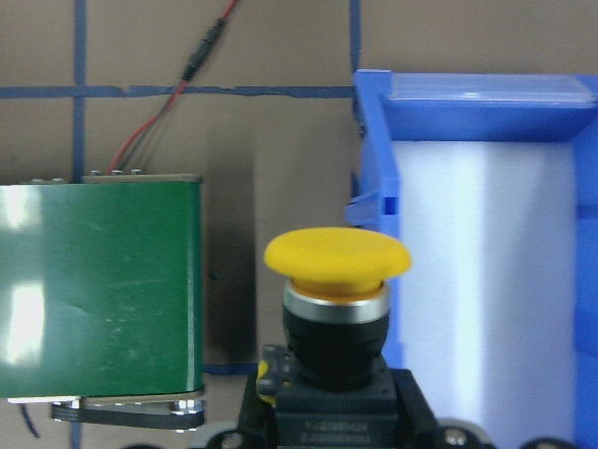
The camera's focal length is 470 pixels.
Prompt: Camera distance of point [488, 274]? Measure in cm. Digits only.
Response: 38.9

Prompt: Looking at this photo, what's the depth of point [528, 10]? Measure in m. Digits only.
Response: 0.426

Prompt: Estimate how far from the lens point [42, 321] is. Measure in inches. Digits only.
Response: 13.0

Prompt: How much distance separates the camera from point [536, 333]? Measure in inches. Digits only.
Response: 15.3

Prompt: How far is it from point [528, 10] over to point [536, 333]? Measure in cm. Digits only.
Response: 28.5

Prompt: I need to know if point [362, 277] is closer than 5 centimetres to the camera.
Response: no

